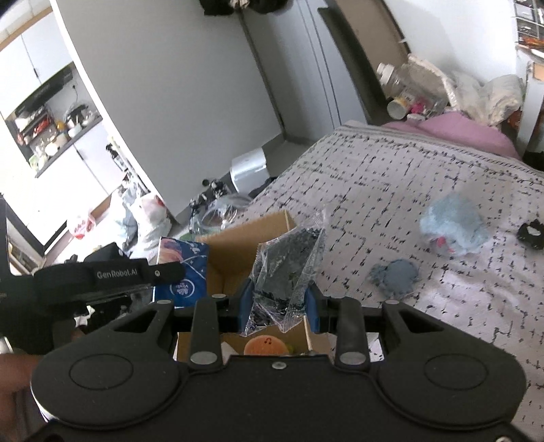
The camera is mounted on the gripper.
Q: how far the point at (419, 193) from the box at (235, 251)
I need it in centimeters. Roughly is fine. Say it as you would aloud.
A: thirty-three centimetres
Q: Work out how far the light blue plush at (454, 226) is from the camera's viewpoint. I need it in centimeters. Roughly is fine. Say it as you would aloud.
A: twenty-seven centimetres
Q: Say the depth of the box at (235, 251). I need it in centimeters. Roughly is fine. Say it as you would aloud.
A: thirty-nine centimetres
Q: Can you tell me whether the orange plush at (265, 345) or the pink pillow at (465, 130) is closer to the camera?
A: the orange plush
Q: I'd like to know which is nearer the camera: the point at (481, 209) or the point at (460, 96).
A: the point at (481, 209)
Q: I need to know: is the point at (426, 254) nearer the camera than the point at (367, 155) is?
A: yep
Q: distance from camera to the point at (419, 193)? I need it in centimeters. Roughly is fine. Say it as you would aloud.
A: forty centimetres
